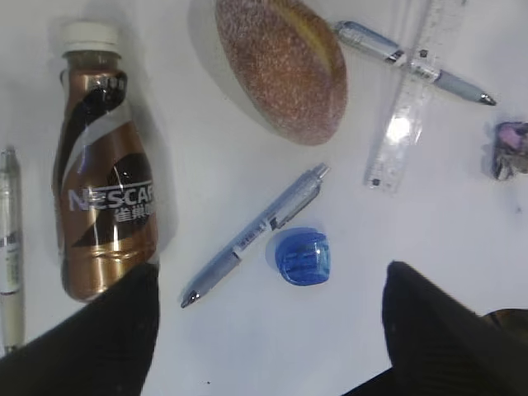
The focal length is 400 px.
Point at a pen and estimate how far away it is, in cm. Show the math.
Location: (256, 234)
Opposite edges: (181, 304), (329, 167)
Span in pixels = sqrt((329 - 181)**2 + (304 - 167)**2) = 202 px
True span ~ 14.8 cm
Distance from the camera = focal length * true span / span in pixels = 400 * 14.8 / 202 = 29.3 cm
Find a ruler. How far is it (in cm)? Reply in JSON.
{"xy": [412, 99], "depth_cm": 30.2}
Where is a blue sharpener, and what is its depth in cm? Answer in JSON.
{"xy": [301, 256], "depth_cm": 29.2}
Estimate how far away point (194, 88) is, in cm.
27.9
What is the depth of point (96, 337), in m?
0.08
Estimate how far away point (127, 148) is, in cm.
23.7
